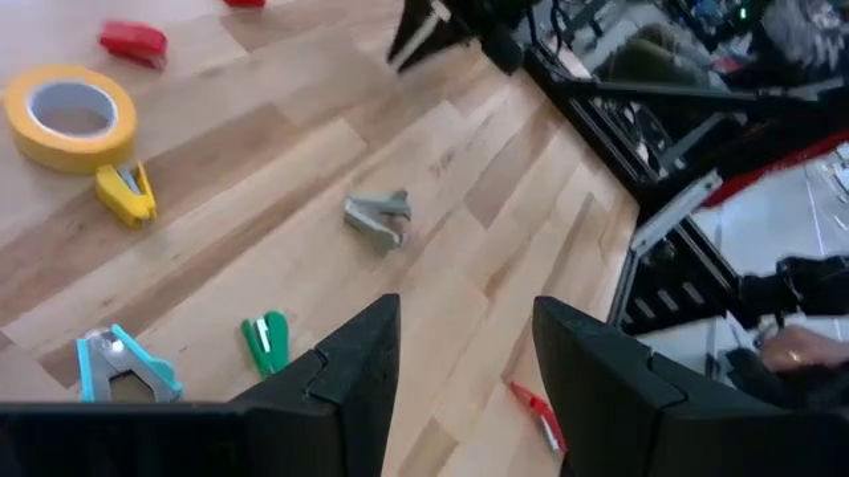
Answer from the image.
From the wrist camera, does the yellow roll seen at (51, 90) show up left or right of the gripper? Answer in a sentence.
In the photo, the yellow roll seen at (51, 90) is found to the left of the gripper.
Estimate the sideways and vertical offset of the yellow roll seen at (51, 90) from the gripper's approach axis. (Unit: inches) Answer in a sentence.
To line the gripper up with the yellow roll seen at (51, 90) in its own frame, it should move 9.4 in left and 2.1 in up.
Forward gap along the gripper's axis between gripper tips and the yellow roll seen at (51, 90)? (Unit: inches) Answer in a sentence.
In the gripper's forward direction, the gap from the tips to the yellow roll seen at (51, 90) measures 6.9 in.
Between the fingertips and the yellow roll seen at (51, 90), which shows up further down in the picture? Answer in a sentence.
In the picture, the fingertips appear further down.
